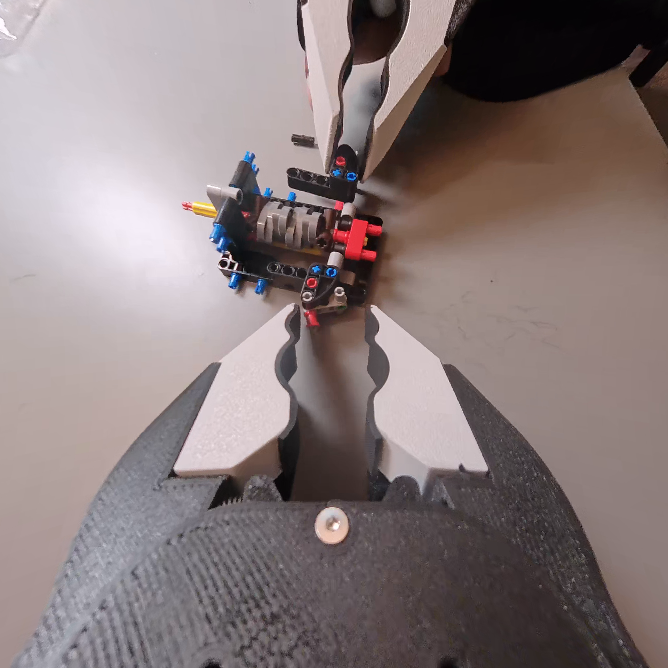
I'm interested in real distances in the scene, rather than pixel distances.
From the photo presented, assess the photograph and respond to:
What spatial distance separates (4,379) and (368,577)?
205 millimetres

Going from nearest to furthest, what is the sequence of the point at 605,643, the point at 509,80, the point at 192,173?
1. the point at 605,643
2. the point at 192,173
3. the point at 509,80

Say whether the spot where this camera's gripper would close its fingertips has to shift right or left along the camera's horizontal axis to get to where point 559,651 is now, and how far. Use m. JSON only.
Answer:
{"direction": "right", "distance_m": 0.030}

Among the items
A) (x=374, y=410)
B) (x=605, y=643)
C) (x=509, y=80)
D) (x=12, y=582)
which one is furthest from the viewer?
(x=509, y=80)

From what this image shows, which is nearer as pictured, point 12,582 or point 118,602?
point 118,602

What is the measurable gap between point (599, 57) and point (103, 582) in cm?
40.1

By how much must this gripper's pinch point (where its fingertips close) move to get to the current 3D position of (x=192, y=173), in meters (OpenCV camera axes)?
(-0.096, -0.094, 0.038)

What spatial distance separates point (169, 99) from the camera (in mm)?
210

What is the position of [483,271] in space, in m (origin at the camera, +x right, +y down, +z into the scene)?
(0.093, -0.039, 0.175)

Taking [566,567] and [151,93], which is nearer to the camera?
[566,567]

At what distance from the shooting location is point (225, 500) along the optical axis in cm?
6.1

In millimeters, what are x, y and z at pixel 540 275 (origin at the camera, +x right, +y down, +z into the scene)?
(129, -37, 175)

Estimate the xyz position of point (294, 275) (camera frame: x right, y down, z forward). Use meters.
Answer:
(-0.021, -0.032, 0.152)

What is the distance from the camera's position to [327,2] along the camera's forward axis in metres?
0.12

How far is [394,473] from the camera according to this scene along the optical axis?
72 millimetres

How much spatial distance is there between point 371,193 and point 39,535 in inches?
9.93

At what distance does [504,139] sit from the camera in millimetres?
207

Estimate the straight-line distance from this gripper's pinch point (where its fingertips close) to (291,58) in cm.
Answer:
22.4

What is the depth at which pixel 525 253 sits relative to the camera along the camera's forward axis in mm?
179

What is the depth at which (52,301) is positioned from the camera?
160 millimetres

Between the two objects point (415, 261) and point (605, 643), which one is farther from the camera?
point (415, 261)

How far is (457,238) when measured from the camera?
181mm

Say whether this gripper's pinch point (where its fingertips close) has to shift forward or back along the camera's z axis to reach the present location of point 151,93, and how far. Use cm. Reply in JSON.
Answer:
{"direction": "forward", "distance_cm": 5.8}

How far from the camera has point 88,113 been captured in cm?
20.3

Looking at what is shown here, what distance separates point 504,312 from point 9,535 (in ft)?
0.89

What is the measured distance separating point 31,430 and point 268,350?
0.14 m

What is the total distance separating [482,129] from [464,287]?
0.14 meters
